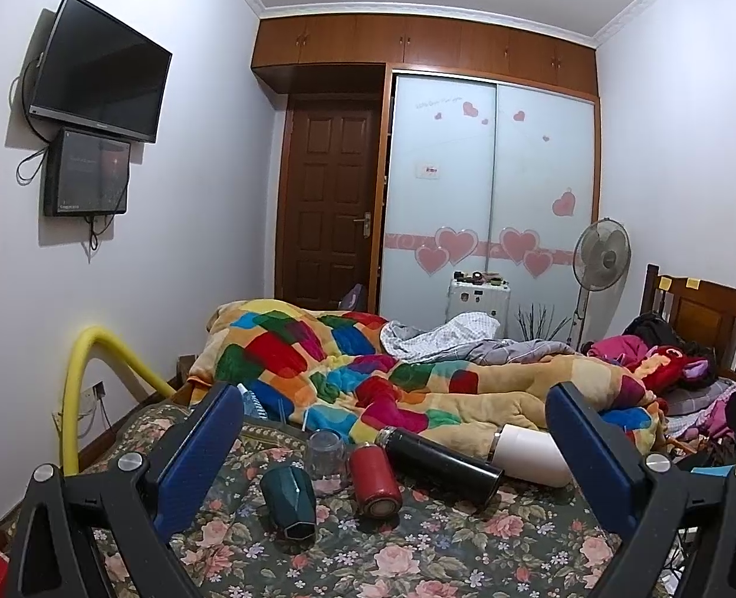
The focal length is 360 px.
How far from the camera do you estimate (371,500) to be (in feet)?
1.363

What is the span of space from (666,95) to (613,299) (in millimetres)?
1302

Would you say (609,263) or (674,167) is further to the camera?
(609,263)

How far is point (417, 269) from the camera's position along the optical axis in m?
2.371

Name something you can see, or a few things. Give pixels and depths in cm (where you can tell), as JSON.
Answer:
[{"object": "clear cup", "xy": [327, 454]}, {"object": "white flask", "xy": [530, 454], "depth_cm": 46.8}, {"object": "red flask", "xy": [374, 477], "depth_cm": 44.9}, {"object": "black flask", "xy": [442, 463], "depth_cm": 48.0}, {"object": "dark green faceted cup", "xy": [289, 501], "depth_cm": 39.6}, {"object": "yellow foam tube", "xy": [72, 394]}]

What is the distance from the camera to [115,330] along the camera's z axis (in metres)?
1.272

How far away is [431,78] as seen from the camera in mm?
2095

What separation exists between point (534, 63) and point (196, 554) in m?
2.894

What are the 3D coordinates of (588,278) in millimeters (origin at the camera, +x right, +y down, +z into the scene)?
(1222, -106, 1748)

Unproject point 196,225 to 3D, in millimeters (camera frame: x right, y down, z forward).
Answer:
(-997, -411, 1906)

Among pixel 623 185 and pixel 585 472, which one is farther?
pixel 623 185

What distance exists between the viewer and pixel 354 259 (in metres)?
2.981

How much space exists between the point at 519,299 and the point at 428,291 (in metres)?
0.631

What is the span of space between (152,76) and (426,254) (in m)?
1.905

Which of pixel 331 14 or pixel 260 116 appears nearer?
pixel 331 14

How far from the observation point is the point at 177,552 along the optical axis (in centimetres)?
36.7

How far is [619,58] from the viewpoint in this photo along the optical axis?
5.094 feet

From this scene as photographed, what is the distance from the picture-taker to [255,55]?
212.5 centimetres
